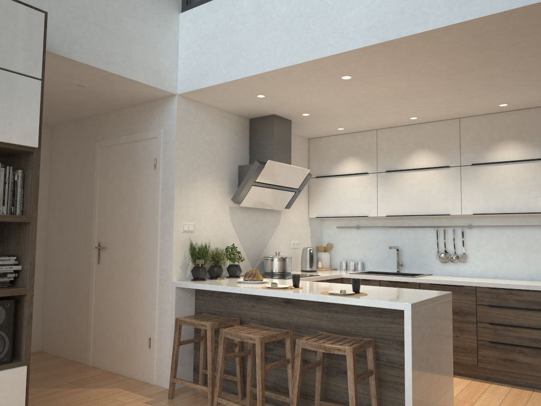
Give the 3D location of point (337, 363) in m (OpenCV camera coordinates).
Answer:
(0.45, 1.07, 3.12)

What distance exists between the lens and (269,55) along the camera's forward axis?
3363 millimetres

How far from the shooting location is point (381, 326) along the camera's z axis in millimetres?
2954

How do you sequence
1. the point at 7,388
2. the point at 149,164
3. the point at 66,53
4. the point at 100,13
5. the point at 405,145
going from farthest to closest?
the point at 405,145
the point at 149,164
the point at 100,13
the point at 66,53
the point at 7,388

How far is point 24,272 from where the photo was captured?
2.59 metres

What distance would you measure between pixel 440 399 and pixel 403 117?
104 inches

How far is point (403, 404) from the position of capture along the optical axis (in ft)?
9.31

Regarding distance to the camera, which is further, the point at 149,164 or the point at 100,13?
the point at 149,164

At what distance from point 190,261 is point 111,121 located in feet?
5.25

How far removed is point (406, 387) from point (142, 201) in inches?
103

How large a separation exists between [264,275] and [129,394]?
1573mm

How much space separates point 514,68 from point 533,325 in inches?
81.5

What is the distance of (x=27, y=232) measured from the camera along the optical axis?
2.60 meters

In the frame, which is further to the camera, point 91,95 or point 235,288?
point 91,95

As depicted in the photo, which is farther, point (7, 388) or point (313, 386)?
point (313, 386)

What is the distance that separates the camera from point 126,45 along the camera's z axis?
11.6ft

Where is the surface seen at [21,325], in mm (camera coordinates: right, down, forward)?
(-1362, 670, 2567)

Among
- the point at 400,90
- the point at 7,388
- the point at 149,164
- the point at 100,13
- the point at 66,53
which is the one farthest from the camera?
the point at 149,164

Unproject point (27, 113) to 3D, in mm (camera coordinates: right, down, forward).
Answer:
(-1336, -489, 2572)

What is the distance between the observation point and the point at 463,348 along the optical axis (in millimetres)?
4149

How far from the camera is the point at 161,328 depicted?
3843 millimetres

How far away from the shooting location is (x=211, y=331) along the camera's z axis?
3.32 m

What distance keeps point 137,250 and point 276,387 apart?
167 cm
